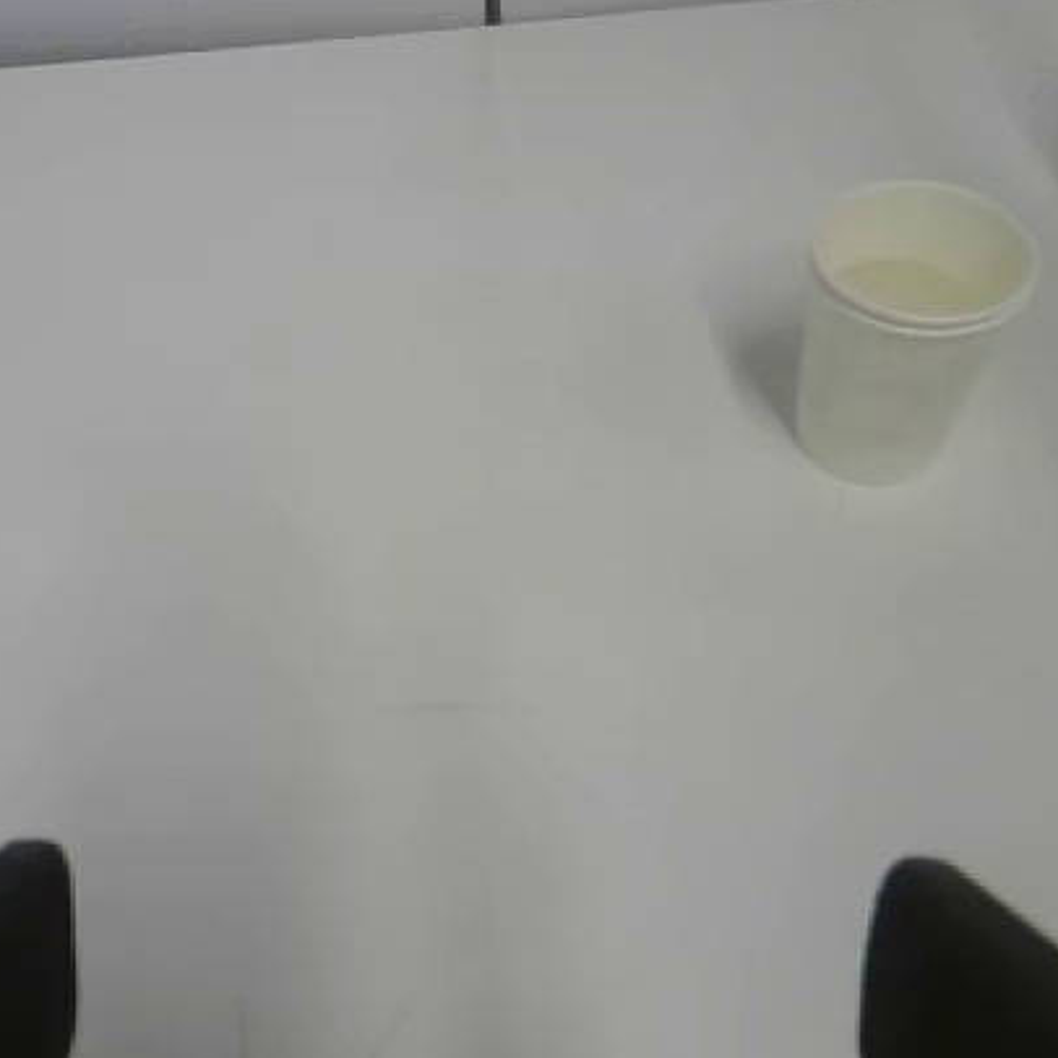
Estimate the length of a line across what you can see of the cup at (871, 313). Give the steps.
True size ≈ 6.4 cm
Endpoints: (814, 280), (978, 376)
Size in pixels = √((978 − 814)² + (376 − 280)²) = 190 px
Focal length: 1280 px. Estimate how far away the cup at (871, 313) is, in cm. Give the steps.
Depth = focal length × true size / size in pixels = 1280 × 6.4 / 190 = 43.1 cm
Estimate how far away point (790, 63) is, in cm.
63.7
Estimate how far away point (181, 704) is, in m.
0.407
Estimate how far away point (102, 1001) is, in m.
0.347
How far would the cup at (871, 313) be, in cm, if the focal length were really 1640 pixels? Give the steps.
Depth = focal length × true size / size in pixels = 1640 × 6.4 / 190 = 55.2 cm
